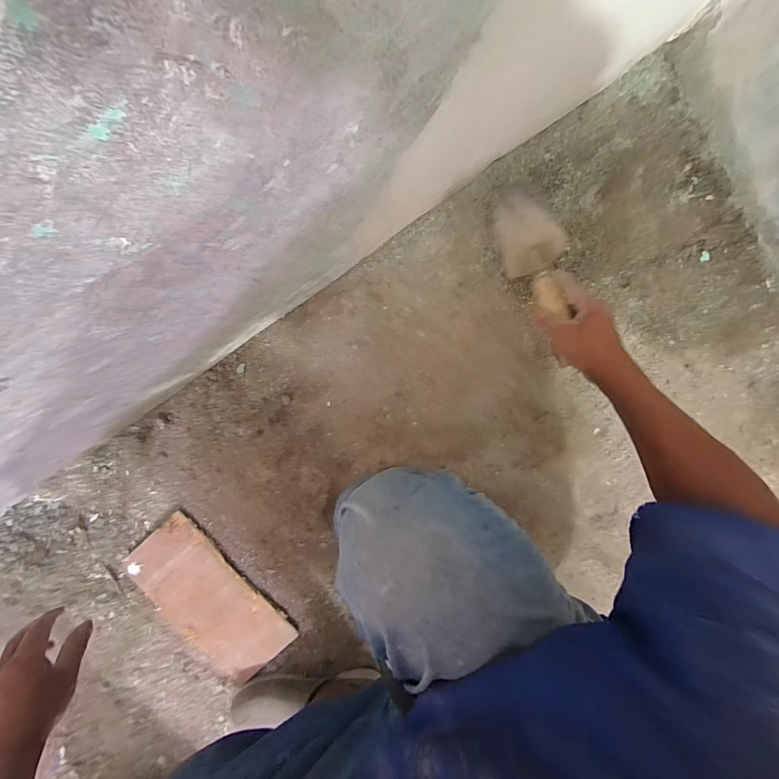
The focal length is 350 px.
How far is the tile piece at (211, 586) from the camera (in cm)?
60.7
